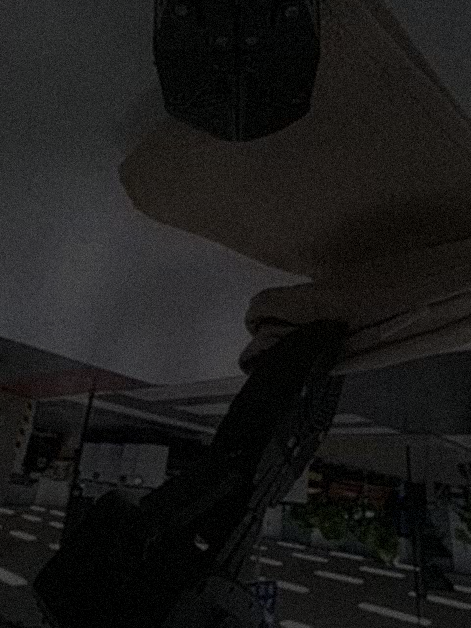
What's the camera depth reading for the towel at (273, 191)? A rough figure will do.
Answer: About 26cm.
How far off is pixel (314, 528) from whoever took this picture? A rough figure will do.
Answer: About 978cm.
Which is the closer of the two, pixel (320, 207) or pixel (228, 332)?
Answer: Pixel (320, 207).
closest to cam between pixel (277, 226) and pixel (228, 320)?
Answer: Pixel (277, 226).
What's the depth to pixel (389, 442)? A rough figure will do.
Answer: About 653cm.
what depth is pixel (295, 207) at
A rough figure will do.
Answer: About 27cm.
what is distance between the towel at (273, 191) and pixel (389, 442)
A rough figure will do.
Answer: About 697cm.
